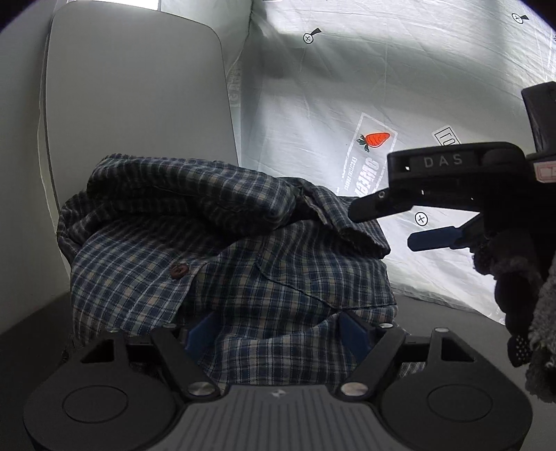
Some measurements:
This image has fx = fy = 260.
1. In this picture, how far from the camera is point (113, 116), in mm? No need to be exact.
268 millimeters
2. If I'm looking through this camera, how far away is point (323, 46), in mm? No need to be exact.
372 millimeters
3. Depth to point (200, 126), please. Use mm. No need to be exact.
409 millimeters
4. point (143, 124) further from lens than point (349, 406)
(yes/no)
Yes
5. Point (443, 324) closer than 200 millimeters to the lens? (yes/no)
No
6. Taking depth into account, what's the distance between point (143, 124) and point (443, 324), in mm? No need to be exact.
661 millimeters
